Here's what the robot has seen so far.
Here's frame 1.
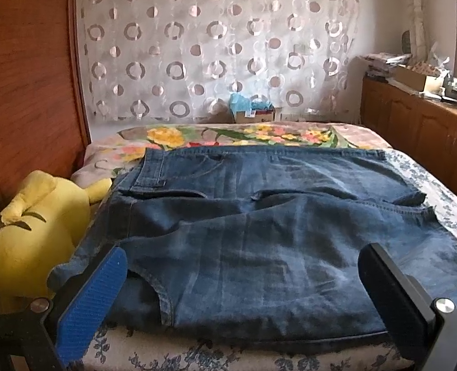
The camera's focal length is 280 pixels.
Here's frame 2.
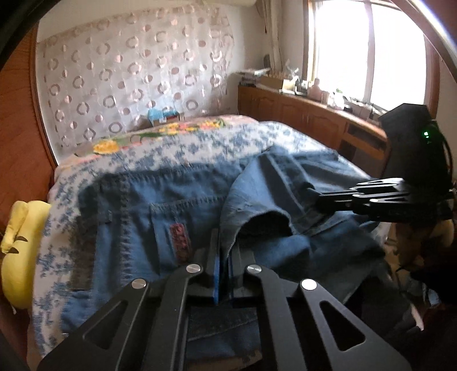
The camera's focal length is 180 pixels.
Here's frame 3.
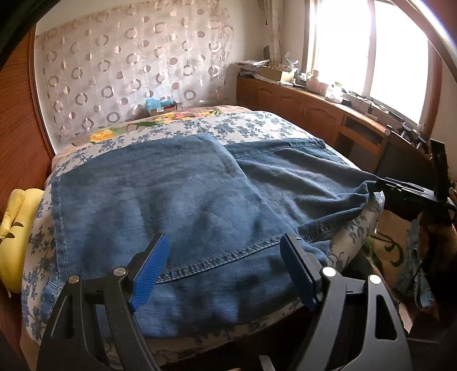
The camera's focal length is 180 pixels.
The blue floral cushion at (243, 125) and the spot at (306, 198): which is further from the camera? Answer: The blue floral cushion at (243, 125)
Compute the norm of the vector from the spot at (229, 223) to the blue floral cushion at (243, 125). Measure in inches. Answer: Approx. 13.1 in
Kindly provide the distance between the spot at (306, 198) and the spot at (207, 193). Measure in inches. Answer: Approx. 5.5 in
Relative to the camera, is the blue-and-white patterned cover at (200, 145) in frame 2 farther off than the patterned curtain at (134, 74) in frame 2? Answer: No
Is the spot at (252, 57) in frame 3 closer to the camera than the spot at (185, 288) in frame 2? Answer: No
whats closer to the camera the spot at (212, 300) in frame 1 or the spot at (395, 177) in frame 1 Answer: The spot at (212, 300) in frame 1
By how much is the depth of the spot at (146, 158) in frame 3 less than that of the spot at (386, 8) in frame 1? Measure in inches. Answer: 59.6 in
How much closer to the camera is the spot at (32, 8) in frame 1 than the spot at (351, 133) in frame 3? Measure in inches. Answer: 14.4 in
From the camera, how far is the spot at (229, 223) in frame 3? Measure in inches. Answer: Approx. 7.0 in
